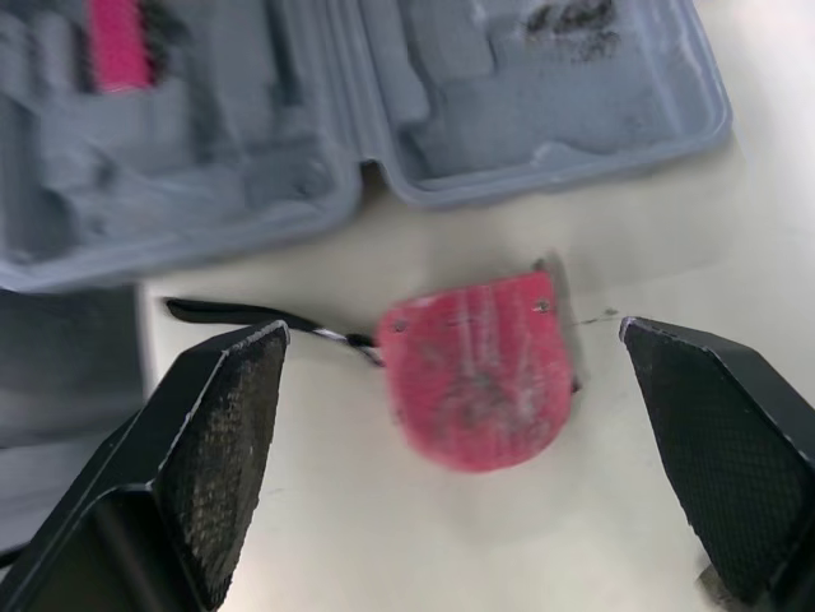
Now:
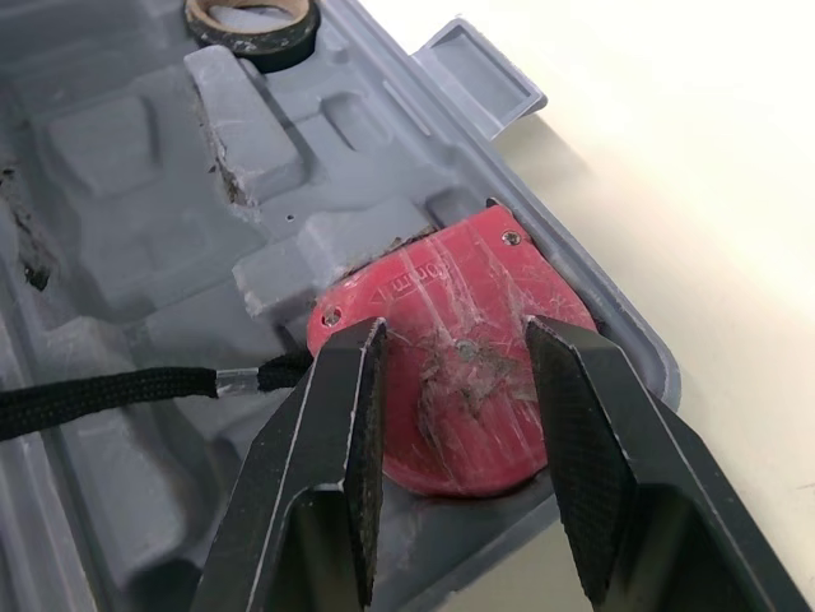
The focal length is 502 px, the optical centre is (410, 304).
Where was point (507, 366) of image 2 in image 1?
moved
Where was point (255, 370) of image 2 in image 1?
moved
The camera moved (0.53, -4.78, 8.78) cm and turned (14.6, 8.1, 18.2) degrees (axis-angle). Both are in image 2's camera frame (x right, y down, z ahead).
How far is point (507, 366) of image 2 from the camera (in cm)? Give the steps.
In image 1: it moved, so can't triangulate
Depth ≈ 10.2 cm
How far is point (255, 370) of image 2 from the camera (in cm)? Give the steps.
In image 1: it moved, so can't triangulate
Depth ≈ 10.4 cm
